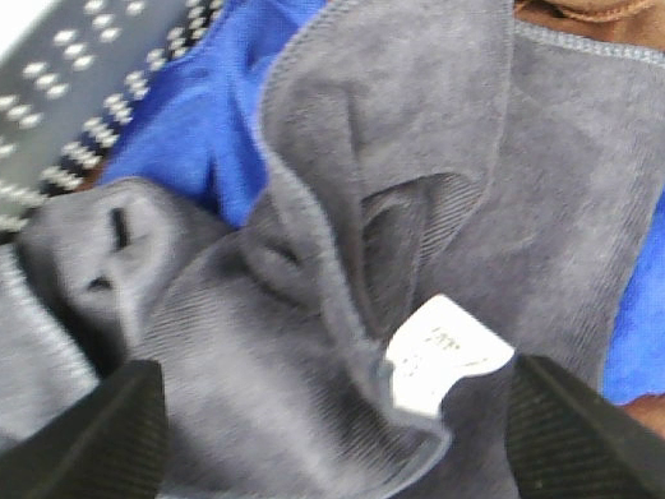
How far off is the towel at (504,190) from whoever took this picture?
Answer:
220mm
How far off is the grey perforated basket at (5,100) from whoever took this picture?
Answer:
144mm
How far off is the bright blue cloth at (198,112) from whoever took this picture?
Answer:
219mm
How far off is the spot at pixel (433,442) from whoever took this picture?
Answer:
177mm
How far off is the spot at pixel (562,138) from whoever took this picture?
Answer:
226mm
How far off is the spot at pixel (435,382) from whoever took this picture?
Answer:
168mm
